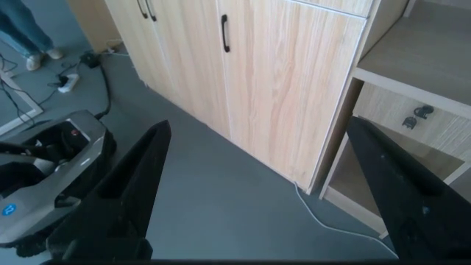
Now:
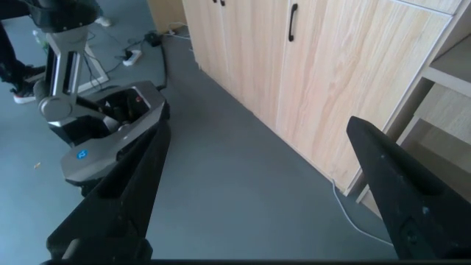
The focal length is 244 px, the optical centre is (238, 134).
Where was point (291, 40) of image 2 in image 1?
[227, 50]
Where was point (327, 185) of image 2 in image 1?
[289, 188]
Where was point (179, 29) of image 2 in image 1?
[119, 46]
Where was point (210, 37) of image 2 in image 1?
[149, 54]
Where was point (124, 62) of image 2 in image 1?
[59, 90]
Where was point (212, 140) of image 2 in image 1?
[168, 160]
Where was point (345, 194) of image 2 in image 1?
[308, 193]
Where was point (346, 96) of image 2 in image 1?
[290, 101]
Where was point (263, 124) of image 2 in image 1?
[218, 135]
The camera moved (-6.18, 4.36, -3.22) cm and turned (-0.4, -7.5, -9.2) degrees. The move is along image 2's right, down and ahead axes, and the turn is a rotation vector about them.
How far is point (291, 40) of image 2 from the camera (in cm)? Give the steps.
Same point in image 1: (227, 50)
Lens distortion: small
With the camera's turn undone = (227, 50) rotated by (0.4, 7.5, 9.2) degrees = (273, 49)
Parallax in x = 273 - 291 = -18 px
Pixels from centre = 273 - 238 = 35 px
Depth = (focal length * move right - pixels from centre * move ahead) / parallax = (244 * (-6.18) - 35 * (-3.22)) / (-18) = (-1507.92 - (-112.7)) / (-18) = -1395.22 / (-18) = 77.5 cm
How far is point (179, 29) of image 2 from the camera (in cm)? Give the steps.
Same point in image 1: (119, 46)
Lens distortion: small
With the camera's turn undone = (119, 46) rotated by (0.4, 7.5, 9.2) degrees = (171, 34)
Parallax in x = 171 - 179 = -8 px, too small to triangulate
Depth ≈ 175.5 cm
